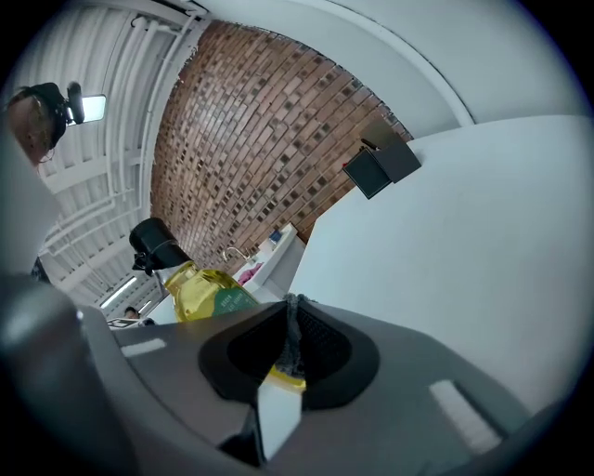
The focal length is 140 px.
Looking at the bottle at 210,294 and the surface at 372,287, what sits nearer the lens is the bottle at 210,294.
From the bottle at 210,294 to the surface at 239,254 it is 120 cm.
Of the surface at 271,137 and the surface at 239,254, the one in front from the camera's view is the surface at 271,137.
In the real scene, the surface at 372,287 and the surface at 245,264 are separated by 124 cm, point to point.
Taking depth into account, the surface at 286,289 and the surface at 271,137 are 79 cm apart.
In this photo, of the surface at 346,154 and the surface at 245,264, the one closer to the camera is the surface at 346,154.
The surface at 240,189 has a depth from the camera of 89 cm.
